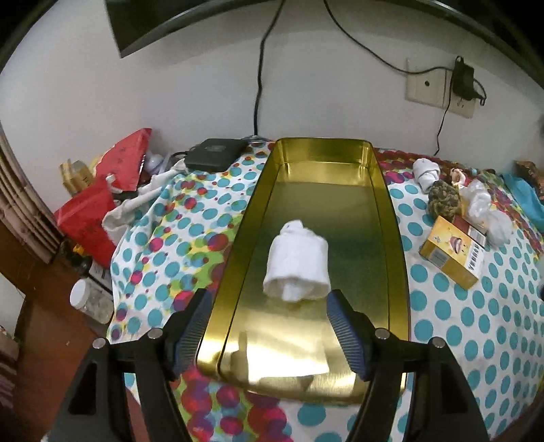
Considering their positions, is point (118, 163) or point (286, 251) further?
point (118, 163)

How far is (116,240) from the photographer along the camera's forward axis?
1.063 ft

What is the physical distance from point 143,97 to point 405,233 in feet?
2.001

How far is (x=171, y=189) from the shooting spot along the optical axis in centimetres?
36.8

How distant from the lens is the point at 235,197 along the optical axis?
1.055 feet

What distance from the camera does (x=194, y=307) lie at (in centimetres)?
9.0

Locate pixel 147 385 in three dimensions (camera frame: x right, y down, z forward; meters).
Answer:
(-0.038, 0.048, 0.045)

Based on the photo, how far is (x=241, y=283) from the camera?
21.6cm

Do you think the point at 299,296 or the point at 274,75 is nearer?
the point at 299,296

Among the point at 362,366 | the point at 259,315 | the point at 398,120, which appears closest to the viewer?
the point at 362,366

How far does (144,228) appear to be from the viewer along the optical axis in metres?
0.310

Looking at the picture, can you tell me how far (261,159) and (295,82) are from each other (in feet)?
0.548

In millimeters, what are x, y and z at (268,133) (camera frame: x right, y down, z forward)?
(0, -217, 411)

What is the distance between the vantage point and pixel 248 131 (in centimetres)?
41.7

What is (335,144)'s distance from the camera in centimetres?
30.1

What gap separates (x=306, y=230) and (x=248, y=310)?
9.8 centimetres

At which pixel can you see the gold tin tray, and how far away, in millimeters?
(391, 218), 187 millimeters

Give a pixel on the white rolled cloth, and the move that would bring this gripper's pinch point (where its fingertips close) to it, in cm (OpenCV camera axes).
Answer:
(298, 262), offset (2.4, -1.2, 4.0)

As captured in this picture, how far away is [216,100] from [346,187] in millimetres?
318
